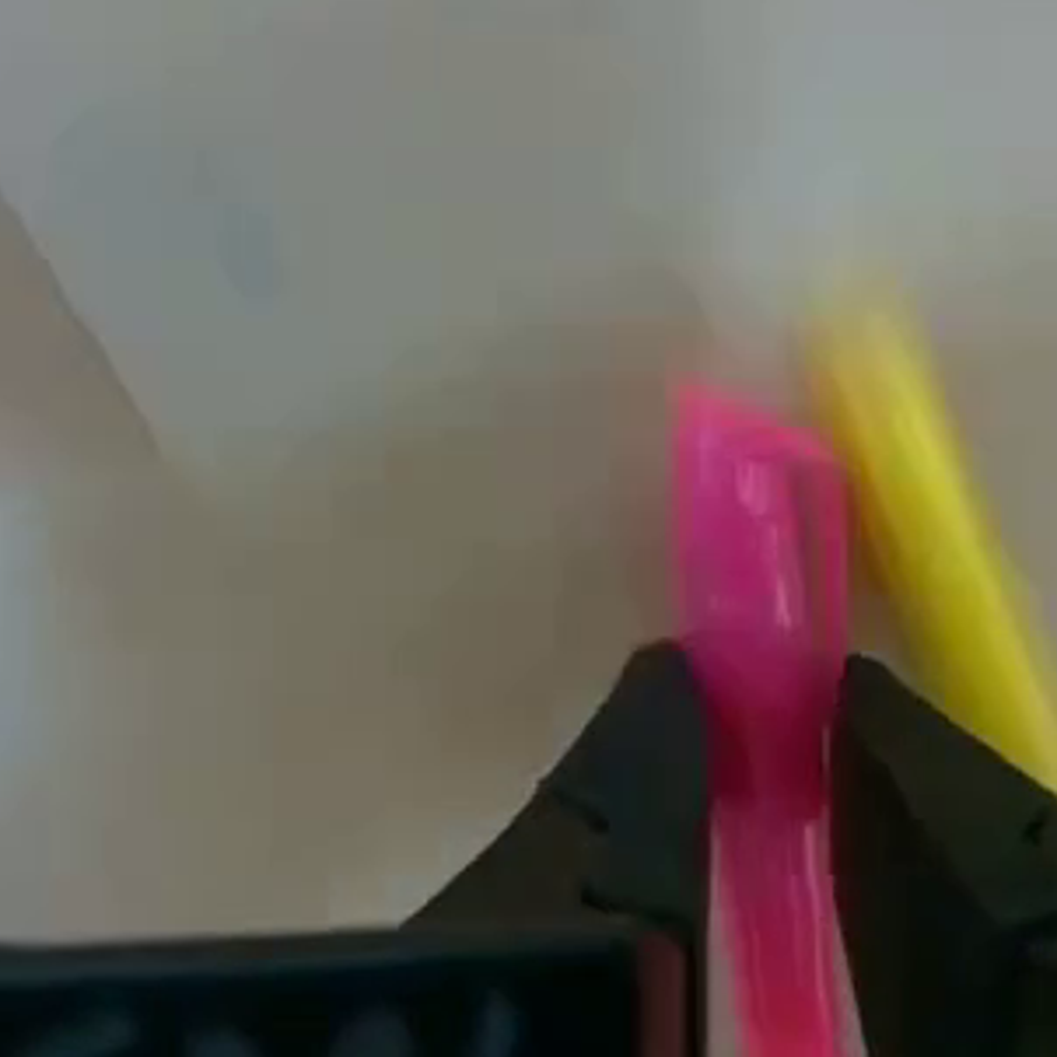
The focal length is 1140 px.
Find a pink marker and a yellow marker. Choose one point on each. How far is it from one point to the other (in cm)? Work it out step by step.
Pink marker: at (761, 572), depth ≈ 10.6 cm
Yellow marker: at (943, 572), depth ≈ 10.6 cm
Gap across the image ≈ 1.7 cm
Depth gap = 10.6 - 10.6 = 0.0 cm
Distance = √(gap across the image² + depth gap²) = √(1.7² + 0.0²) = 1.7 cm
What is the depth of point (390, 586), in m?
0.106
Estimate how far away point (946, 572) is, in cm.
10.6
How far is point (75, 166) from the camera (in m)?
0.093
